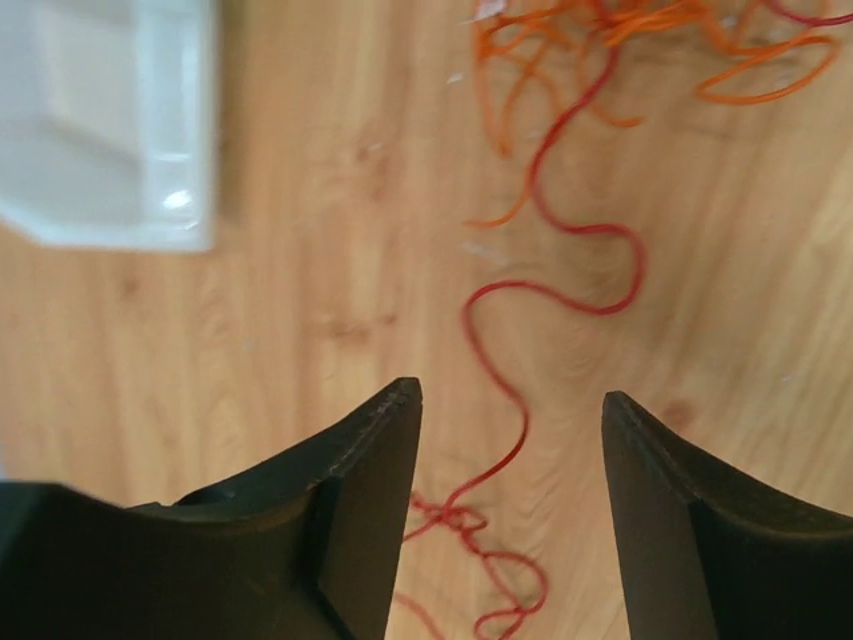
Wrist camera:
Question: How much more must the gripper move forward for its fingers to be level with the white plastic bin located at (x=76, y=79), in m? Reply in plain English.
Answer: Only counting the approach direction, the white plastic bin located at (x=76, y=79) is forward of the fingertip plane by 0.232m.

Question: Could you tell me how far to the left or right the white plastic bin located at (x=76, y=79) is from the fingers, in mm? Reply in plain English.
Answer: In the left-right direction, the white plastic bin located at (x=76, y=79) is displaced from the claw by 254mm to the left.

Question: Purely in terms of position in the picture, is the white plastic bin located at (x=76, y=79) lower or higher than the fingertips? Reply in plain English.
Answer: The white plastic bin located at (x=76, y=79) is higher in the picture.

